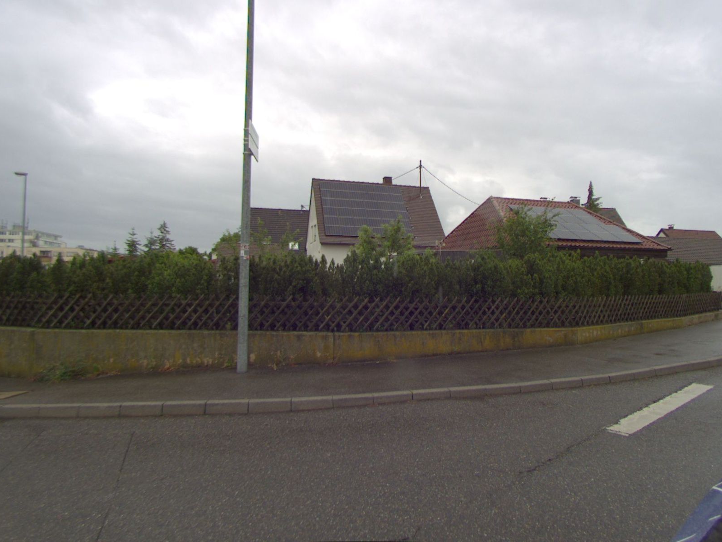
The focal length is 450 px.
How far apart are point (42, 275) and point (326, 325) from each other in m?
5.17

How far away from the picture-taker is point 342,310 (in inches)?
301

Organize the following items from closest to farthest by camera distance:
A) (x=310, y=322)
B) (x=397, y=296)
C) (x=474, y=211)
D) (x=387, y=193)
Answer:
(x=310, y=322) < (x=397, y=296) < (x=474, y=211) < (x=387, y=193)

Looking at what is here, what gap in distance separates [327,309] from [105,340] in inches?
145

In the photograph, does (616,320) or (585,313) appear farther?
(616,320)

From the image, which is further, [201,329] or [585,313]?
[585,313]

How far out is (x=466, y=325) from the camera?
838cm

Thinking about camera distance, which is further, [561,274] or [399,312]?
[561,274]

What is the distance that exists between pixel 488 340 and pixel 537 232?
21.1 ft

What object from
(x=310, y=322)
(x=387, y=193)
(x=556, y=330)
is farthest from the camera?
(x=387, y=193)

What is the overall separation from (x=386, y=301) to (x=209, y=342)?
9.92 feet

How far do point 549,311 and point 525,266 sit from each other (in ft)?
3.65

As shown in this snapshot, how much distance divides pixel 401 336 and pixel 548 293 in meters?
3.31

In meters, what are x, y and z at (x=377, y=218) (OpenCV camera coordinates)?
(1.16, -3.62, 31.89)

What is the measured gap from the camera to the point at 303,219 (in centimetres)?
5305

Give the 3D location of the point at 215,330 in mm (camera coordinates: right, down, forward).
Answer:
(-2403, 943, 7436)

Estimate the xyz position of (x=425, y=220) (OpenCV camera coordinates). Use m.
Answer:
(4.77, -3.61, 33.04)

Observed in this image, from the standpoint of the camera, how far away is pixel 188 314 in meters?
7.50

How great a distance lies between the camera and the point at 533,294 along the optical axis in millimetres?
8962

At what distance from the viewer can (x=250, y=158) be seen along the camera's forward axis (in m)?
7.01

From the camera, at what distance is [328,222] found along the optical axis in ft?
101

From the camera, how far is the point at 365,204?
3259 cm

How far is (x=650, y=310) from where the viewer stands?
10.7m
